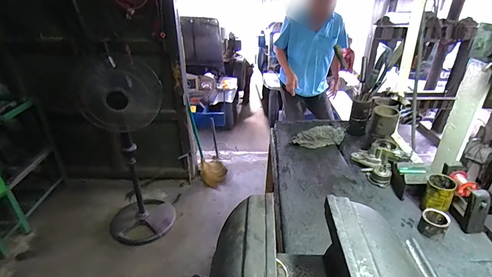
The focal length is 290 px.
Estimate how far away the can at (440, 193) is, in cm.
89.5
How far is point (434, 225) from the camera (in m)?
0.812
